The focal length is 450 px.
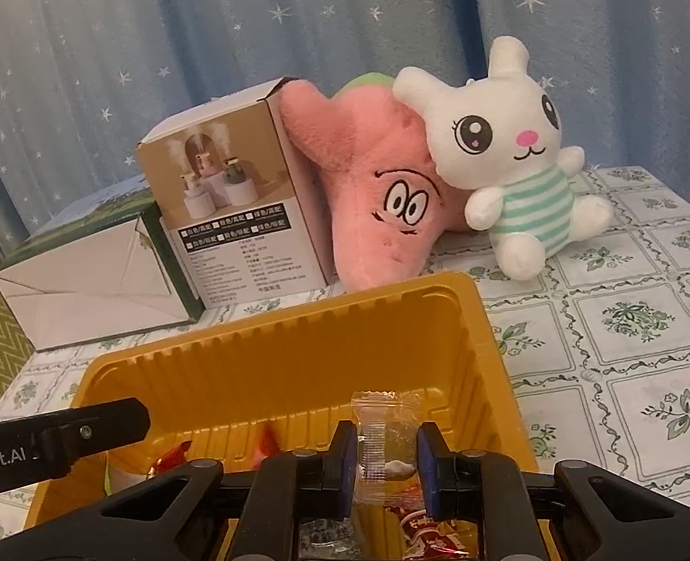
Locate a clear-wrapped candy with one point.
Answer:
(381, 433)

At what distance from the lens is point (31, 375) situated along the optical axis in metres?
0.459

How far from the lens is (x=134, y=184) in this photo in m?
0.520

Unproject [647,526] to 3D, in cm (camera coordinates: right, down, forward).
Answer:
(4.7, 3.8, 5.3)

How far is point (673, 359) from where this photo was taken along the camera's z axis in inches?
9.31

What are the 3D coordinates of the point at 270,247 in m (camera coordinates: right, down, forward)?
(-0.068, -0.030, 0.412)

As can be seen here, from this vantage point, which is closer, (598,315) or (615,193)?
(598,315)

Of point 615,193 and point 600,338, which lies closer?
point 600,338

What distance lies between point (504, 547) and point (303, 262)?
368mm

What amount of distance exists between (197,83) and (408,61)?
40.1cm

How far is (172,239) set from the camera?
0.420 m

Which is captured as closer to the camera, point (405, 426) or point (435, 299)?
point (405, 426)

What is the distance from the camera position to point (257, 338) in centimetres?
27.3

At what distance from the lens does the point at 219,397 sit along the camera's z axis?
0.292 m

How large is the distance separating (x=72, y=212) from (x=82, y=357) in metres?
0.192

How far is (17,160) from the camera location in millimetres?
944

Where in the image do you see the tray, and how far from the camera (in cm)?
(277, 329), 26.9 cm

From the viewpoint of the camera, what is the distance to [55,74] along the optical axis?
29.36 inches

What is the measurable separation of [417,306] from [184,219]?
0.252 meters
